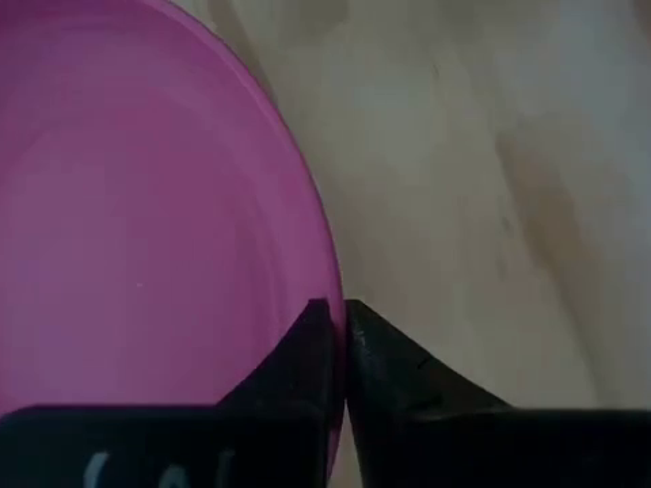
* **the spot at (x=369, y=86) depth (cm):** 26.0
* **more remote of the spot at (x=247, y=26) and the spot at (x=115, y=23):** spot at (x=247, y=26)
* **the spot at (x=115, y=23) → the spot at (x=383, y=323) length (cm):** 12.3
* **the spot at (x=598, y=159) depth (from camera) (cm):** 21.3
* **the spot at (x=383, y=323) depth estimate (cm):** 9.1
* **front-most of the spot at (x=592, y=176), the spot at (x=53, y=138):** spot at (x=53, y=138)
